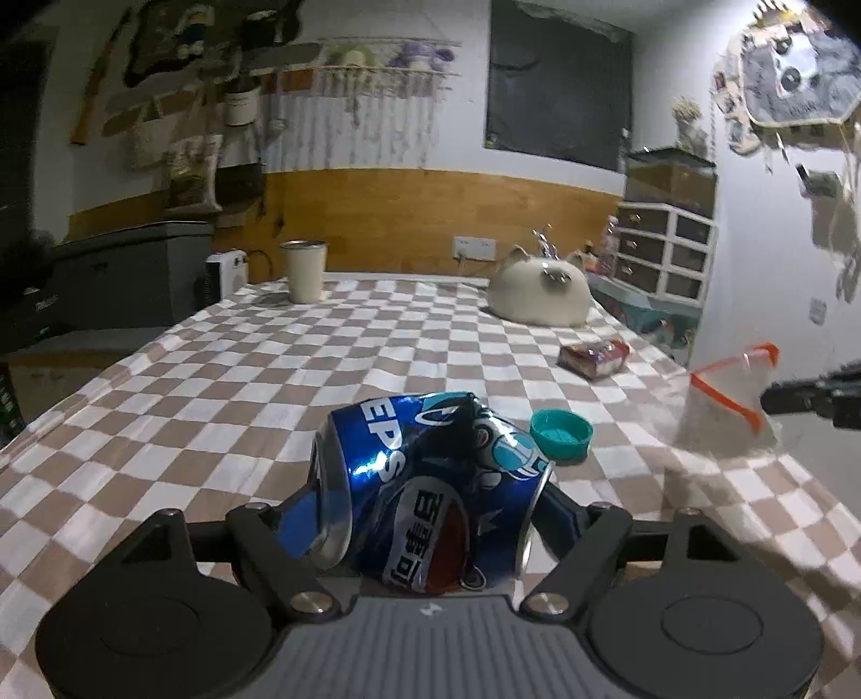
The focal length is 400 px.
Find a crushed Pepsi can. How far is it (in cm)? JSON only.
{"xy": [431, 486], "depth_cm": 12.6}
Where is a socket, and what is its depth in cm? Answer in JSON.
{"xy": [471, 248], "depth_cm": 154.2}
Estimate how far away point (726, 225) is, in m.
0.927
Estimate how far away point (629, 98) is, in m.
1.316
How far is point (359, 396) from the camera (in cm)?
35.1
